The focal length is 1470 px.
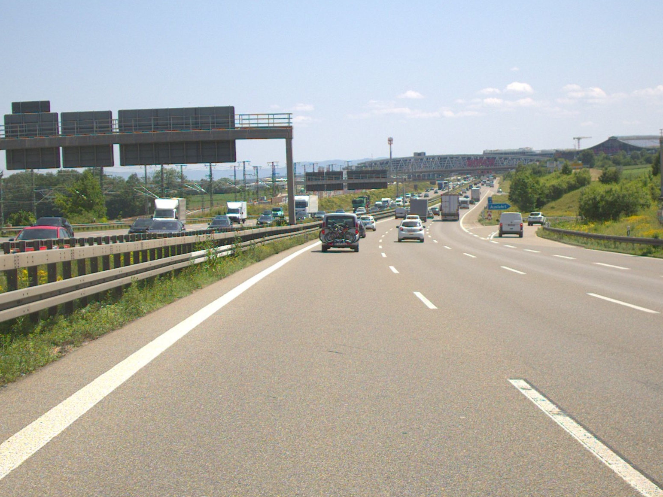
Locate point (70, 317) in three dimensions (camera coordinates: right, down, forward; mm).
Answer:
(-3735, 983, 21048)

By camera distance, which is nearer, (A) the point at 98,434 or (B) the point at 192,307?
(A) the point at 98,434

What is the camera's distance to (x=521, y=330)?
2134 cm

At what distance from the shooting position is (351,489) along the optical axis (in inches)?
339

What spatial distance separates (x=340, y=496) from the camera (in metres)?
8.43

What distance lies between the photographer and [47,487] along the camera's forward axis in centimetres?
857

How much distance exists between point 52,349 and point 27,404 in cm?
427

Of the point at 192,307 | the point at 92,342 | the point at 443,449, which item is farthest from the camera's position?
the point at 192,307

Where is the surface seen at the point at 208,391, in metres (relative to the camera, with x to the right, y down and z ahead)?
(-1.12, 1.30, 13.48)

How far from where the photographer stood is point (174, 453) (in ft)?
32.7

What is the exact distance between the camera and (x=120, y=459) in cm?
966

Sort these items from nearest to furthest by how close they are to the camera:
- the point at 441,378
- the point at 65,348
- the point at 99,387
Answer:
the point at 99,387
the point at 441,378
the point at 65,348

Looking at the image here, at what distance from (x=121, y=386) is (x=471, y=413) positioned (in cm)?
351

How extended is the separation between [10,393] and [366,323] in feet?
33.0

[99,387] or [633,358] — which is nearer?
[99,387]

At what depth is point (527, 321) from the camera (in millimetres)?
23625

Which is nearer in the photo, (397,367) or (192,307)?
(397,367)

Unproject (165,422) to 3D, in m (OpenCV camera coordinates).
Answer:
(-1.28, 1.33, 11.33)

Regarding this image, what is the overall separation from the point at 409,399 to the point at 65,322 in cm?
806

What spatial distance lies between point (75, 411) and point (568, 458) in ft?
13.9

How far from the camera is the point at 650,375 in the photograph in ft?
50.3

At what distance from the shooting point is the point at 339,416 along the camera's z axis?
1187 centimetres

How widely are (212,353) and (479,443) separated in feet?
23.6
